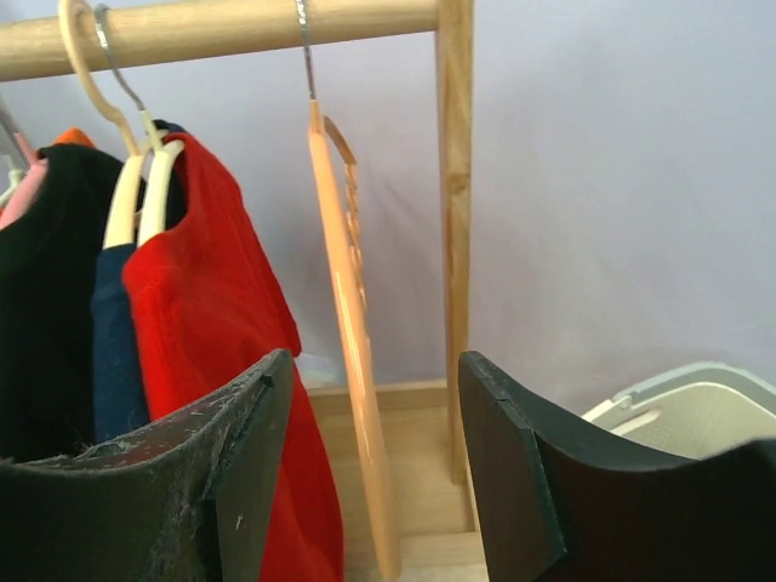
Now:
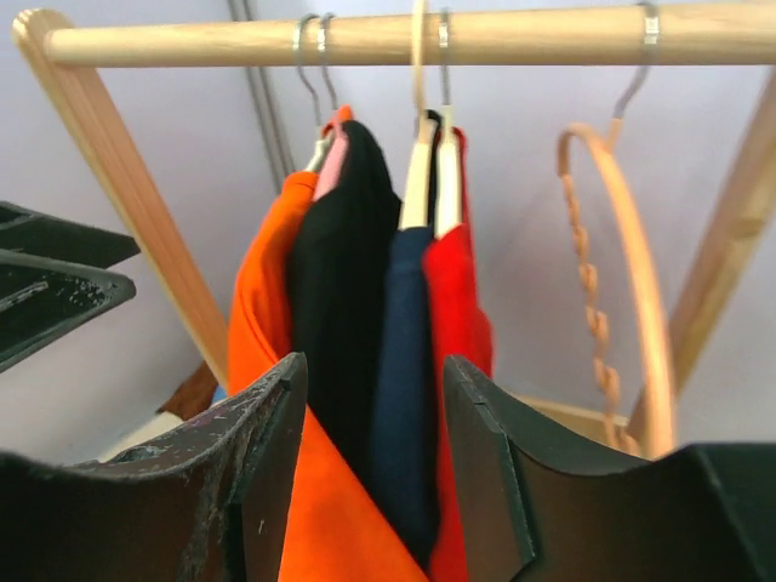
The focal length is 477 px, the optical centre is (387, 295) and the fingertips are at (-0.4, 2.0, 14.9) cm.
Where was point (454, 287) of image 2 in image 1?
[153, 304]
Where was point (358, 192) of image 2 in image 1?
[62, 219]
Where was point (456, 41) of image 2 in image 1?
[120, 40]
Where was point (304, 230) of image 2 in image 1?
out of view
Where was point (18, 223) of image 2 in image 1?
out of view
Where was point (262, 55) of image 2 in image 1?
out of view
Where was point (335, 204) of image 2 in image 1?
[19, 237]
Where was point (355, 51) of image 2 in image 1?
[11, 61]
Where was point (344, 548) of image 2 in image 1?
out of view
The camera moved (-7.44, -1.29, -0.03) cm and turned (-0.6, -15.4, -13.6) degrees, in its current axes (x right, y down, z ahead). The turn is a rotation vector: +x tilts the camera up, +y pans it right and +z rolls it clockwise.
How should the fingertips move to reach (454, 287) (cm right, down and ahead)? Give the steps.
Match in image 1: (153, 304)
Lens distortion: small
With the camera's turn undone = (153, 304) rotated by (0.6, 15.4, 13.6) degrees = (300, 262)
Disparity in x = 300 - 454 = -154 px
Pixels from centre = 300 - 387 = -87 px
Depth = (focal length * move right - pixels from centre * move ahead) / disparity = (477 * (-7.44) - (-87) * (-0.03)) / (-154) = (-3548.88 - 2.61) / (-154) = -3551.49 / (-154) = 23.1 cm
Right of the camera = (x - centre x) * depth / focal length = (454 - 387) * 23.1 / 477 = 3.2 cm
Down from the camera = (y - centre y) * depth / focal length = (287 - 295) * 23.1 / 477 = -0.4 cm
Offset = (right, down, depth) - fingertips = (3.2, -0.4, 23.1) - (-0.4, 2.0, 14.9) = (3.6, -2.4, 8.2) cm
Would the fingertips close on that exact spot? no
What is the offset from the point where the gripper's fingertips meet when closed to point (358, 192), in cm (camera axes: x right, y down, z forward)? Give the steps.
Match in image 1: (62, 219)
Lens distortion: small
With the camera's turn undone = (62, 219) rotated by (0.6, 15.4, 13.6) degrees = (246, 172)
Disparity in x = 246 - 358 = -112 px
Pixels from centre = 246 - 387 = -141 px
Depth = (focal length * move right - pixels from centre * move ahead) / disparity = (477 * (-7.44) - (-141) * (-0.03)) / (-112) = (-3548.88 - 4.23) / (-112) = -3553.11 / (-112) = 31.7 cm
Right of the camera = (x - centre x) * depth / focal length = (358 - 387) * 31.7 / 477 = -1.9 cm
Down from the camera = (y - centre y) * depth / focal length = (192 - 295) * 31.7 / 477 = -6.8 cm
Offset = (right, down, depth) - fingertips = (-1.9, -6.8, 31.7) - (-0.4, 2.0, 14.9) = (-1.5, -8.8, 16.8) cm
Would the fingertips close on that exact spot? no
